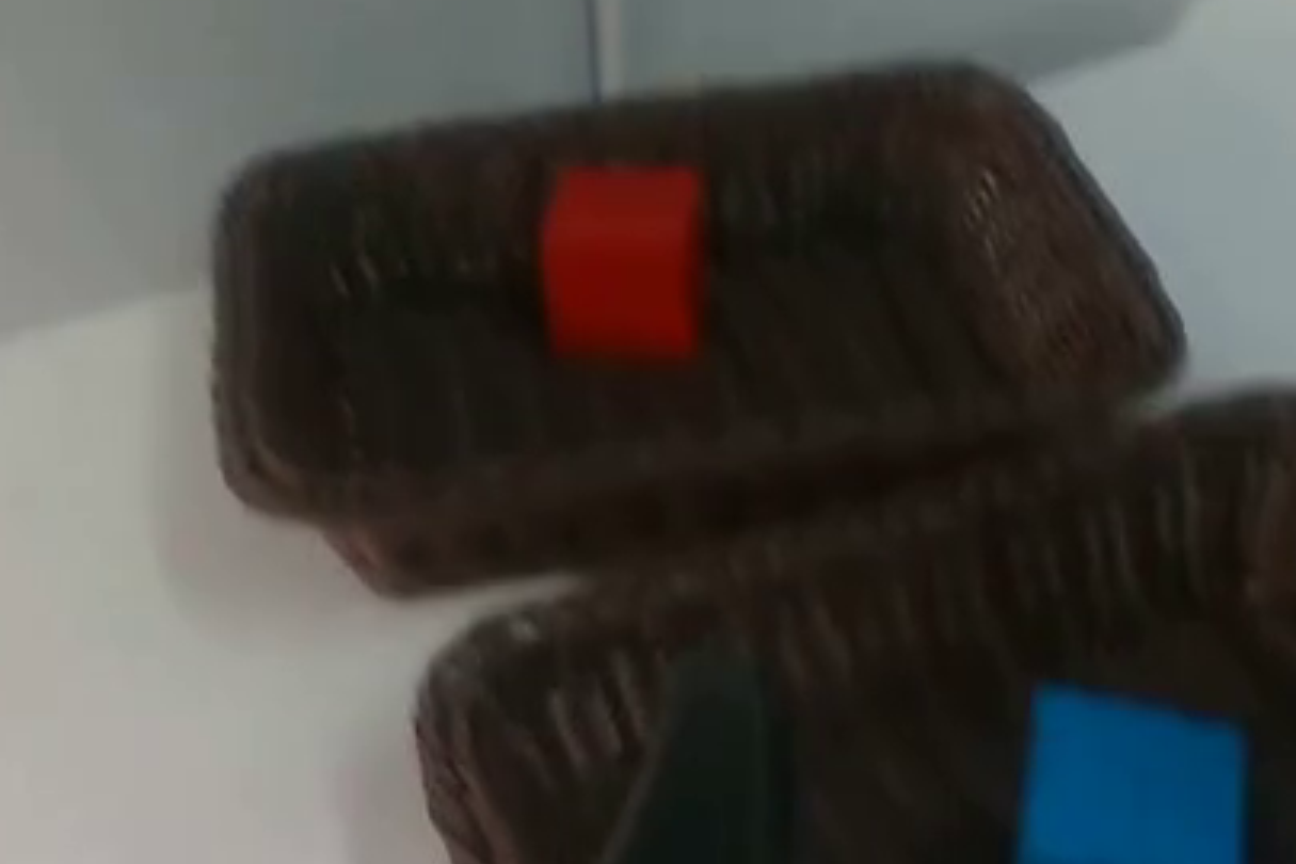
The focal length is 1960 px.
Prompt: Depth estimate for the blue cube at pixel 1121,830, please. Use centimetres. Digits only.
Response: 46.2

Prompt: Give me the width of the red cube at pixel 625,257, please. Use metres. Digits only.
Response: 0.053

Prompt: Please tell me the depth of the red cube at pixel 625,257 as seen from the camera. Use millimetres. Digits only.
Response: 647

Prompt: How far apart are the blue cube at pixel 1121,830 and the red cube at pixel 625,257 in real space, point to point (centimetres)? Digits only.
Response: 25.4

